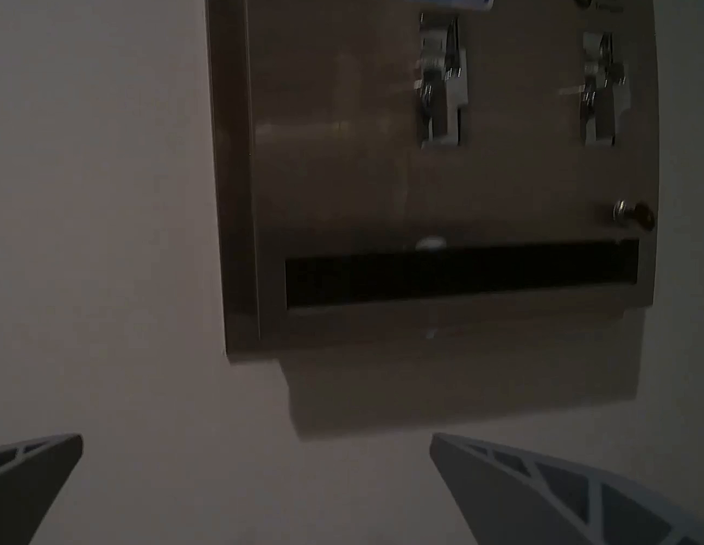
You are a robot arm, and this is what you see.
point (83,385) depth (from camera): 34.7 cm.
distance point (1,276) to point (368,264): 25.1 cm.
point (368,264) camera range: 34.5 cm.
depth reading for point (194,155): 35.2 cm.
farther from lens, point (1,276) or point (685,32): Point (685,32).
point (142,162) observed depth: 34.1 cm.
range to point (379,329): 35.5 cm.
